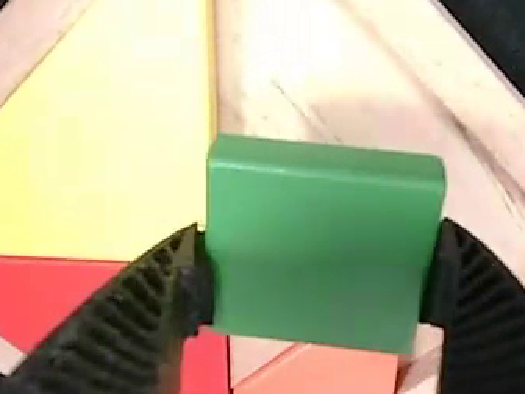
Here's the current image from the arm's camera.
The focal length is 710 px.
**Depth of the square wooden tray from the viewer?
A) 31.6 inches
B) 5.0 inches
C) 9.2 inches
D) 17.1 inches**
B)

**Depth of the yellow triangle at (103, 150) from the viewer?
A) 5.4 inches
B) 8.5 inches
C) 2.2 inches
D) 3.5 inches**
A)

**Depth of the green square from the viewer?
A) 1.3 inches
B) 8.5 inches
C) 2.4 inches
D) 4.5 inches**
D)

